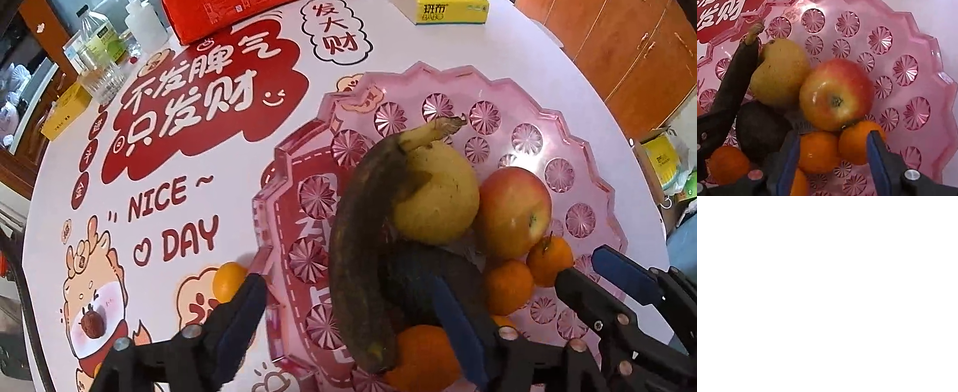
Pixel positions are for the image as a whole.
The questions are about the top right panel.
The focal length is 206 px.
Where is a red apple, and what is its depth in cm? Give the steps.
Position in the image: (835, 96)
Endpoints: (802, 110), (868, 78)
Size in pixels = sqrt((868 - 802)^2 + (110 - 78)^2) = 73 px
Physical size: about 6.3 cm
Distance = focal length * physical size / size in pixels = 206 * 6.3 / 73 = 17.8 cm
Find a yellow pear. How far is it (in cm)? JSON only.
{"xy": [778, 73], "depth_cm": 18.0}
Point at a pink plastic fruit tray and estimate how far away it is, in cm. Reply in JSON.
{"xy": [916, 66], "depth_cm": 17.3}
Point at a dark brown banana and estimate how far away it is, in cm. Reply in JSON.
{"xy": [735, 79], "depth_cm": 17.1}
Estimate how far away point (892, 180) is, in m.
0.08
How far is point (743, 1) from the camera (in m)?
0.37
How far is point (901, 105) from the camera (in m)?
0.18
